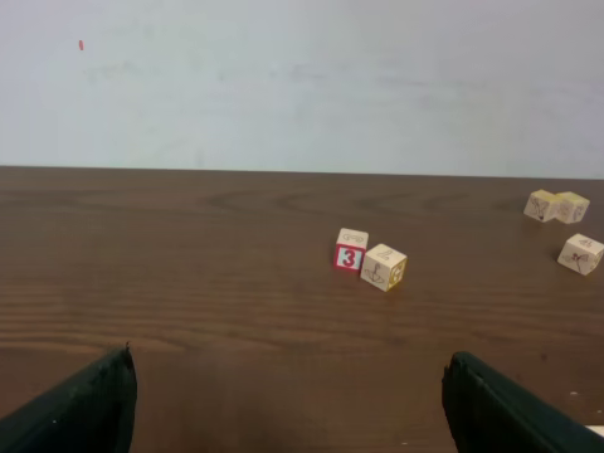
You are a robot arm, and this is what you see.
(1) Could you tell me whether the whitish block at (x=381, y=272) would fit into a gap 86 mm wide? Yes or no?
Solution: yes
